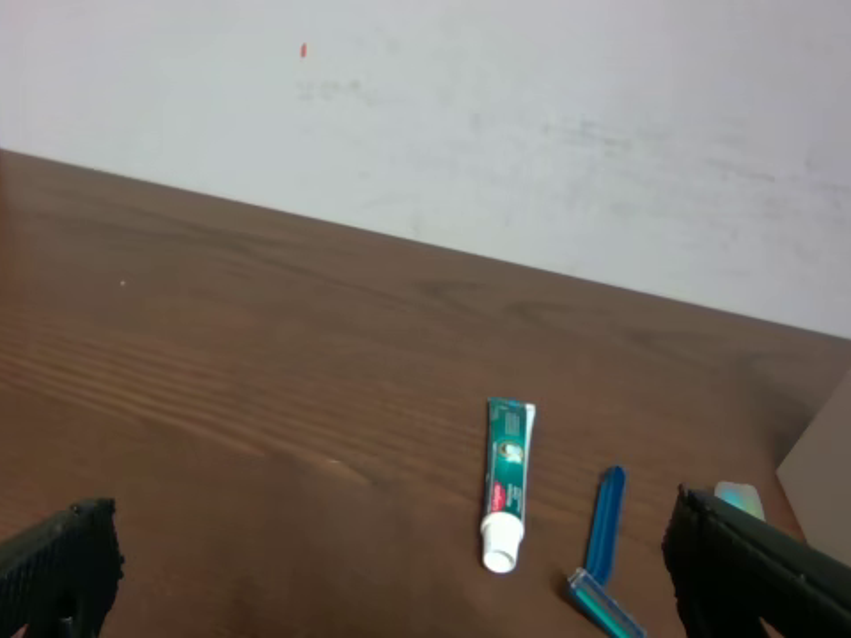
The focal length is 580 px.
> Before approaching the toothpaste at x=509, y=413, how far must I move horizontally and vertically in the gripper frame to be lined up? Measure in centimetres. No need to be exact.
To center the toothpaste at x=509, y=413 on the tool axis, the gripper moves 8 cm to the right and 15 cm down.
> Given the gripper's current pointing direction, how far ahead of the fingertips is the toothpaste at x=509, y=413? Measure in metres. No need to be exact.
Roughly 0.24 m ahead of the tips.
